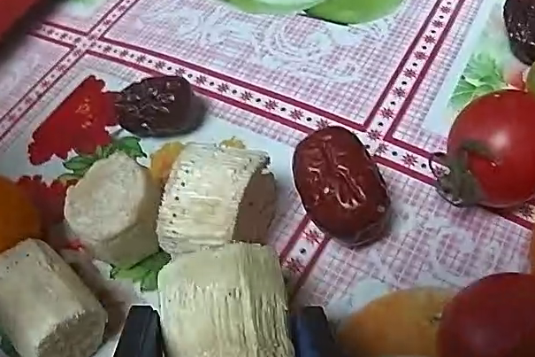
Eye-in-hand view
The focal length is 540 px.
Question: If the image is turned a quarter turn counterclockwise, does the red tomato at 501,145 end up higher or lower than the date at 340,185?
Answer: Higher

Question: If you subtract the horizontal image position of the date from that of the pale cylindrical chunk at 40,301, measured from the left edge, is the result positive?
Answer: No

Question: Compared with the red tomato at 501,145, does the pale cylindrical chunk have more room between it and the photo's bottom edge?
Answer: No

Question: Going to the pale cylindrical chunk after the red tomato at 501,145, would the gripper head right or left?
Answer: Left

